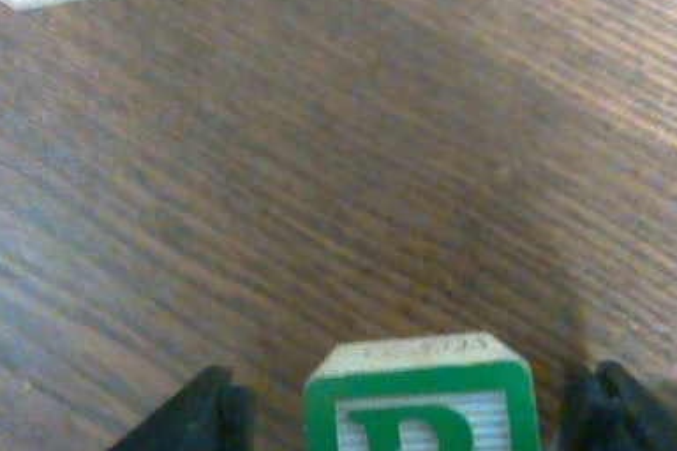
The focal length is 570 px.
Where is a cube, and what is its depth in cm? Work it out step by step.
Pixel: (422, 411)
Edge pixels: (307, 421), (536, 421)
Apparent size = 536 - 307 = 229 px
Physical size: about 3.0 cm
Depth = focal length * physical size / apparent size = 570 * 3.0 / 229 = 7.5 cm
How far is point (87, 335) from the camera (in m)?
0.109
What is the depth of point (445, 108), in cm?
11.2
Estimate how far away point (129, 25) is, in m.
0.117
